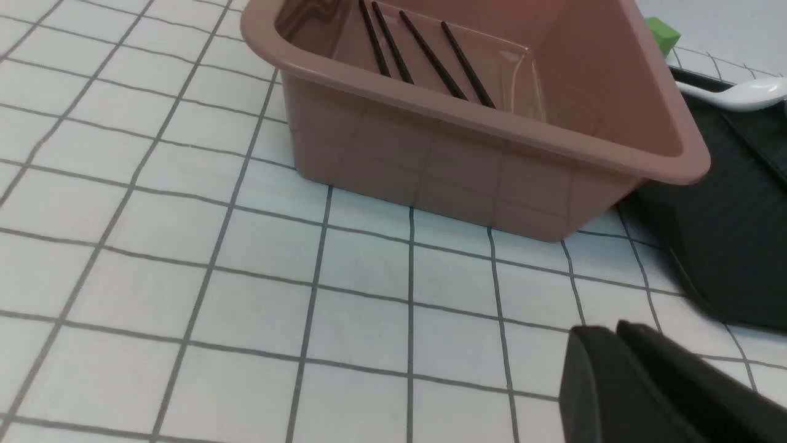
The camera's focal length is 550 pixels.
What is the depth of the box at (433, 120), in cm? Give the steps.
Actual size: about 20.7 cm
Edge pixels: (288, 120), (693, 120)
Apparent size = 693 - 288 = 405 px
Distance = focal length * actual size / apparent size = 550 * 20.7 / 405 = 28.1 cm
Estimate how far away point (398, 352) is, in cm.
25.2
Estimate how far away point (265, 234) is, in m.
0.278
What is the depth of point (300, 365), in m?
0.235
